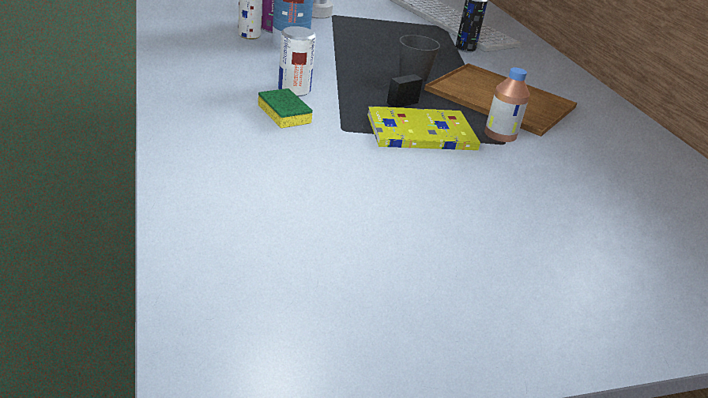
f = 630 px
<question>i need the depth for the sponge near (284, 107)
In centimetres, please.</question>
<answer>113</answer>
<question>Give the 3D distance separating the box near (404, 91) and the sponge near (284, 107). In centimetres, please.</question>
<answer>26</answer>
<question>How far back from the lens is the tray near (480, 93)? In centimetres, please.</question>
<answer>136</answer>
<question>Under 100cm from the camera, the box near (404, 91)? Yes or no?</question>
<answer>no</answer>
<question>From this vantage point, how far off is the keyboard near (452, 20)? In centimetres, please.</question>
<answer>172</answer>
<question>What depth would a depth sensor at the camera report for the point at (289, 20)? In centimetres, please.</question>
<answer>140</answer>
